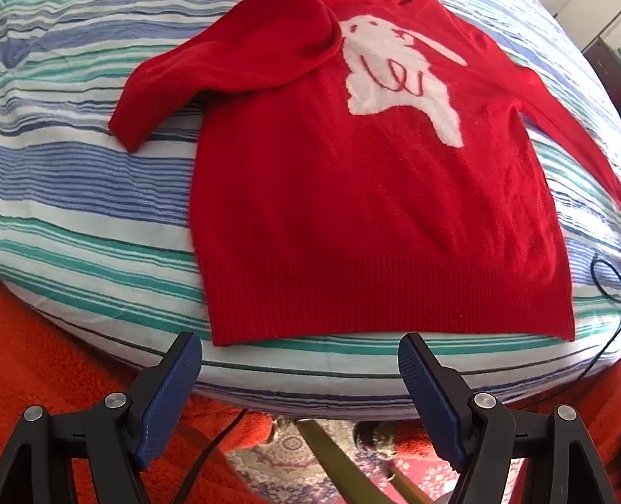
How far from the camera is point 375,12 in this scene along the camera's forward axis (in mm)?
309

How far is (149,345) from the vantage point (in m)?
0.154

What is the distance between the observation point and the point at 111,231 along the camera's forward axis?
165mm

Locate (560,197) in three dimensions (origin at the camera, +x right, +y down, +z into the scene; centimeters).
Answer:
(29.4, -6.4, 27.7)

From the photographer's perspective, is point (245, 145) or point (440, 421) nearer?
point (440, 421)

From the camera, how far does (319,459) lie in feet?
1.375

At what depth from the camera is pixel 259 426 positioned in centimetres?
39.7

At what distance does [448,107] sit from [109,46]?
0.350 meters

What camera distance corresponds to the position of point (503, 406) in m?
0.067

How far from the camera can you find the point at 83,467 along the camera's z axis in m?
0.089

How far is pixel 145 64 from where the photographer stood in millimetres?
189

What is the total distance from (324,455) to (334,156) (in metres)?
0.445

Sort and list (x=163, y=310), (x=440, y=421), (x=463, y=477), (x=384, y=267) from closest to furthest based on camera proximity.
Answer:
(x=463, y=477) → (x=440, y=421) → (x=163, y=310) → (x=384, y=267)

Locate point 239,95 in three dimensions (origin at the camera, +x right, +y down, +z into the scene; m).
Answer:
(-0.053, -0.120, 0.215)

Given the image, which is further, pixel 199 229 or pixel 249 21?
pixel 249 21

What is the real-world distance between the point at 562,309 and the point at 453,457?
238 millimetres

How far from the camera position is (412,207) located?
0.214 metres

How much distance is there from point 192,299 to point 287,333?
5.7cm

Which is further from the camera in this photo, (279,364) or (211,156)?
(211,156)

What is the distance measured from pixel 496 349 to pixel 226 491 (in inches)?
7.77

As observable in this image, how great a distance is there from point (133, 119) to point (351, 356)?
0.217 meters

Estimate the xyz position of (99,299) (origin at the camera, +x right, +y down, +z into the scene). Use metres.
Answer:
(-0.121, 0.027, 0.149)

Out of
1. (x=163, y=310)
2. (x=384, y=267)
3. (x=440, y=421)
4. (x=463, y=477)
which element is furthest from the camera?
(x=384, y=267)
